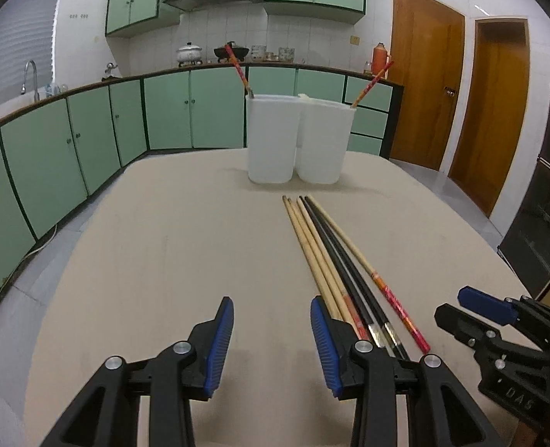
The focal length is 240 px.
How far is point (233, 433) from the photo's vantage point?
0.300 ft

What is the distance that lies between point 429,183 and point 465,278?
2113 millimetres

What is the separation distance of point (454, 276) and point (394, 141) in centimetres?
242.5

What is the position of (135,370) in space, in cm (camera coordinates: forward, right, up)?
(6.2, -5.1, -5.2)

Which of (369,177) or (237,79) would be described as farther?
(237,79)

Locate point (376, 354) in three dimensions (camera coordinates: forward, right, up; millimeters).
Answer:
(69, 36, -45)

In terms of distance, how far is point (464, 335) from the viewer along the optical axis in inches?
3.81

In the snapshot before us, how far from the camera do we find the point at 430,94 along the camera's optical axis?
1.791m

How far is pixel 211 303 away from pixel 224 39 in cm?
245.9

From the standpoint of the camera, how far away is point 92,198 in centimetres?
128.6

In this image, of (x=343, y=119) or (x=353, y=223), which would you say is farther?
(x=343, y=119)

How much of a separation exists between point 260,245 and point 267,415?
15.2 cm

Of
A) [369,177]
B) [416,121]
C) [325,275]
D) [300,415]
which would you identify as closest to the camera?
[300,415]

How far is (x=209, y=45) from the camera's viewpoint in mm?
1773

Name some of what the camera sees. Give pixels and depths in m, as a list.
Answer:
- white twin-compartment holder [299,144]: 0.318 m
- beige table [156,248]: 0.212 m

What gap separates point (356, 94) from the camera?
4.973ft

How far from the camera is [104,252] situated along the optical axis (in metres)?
0.201

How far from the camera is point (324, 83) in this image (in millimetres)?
1506
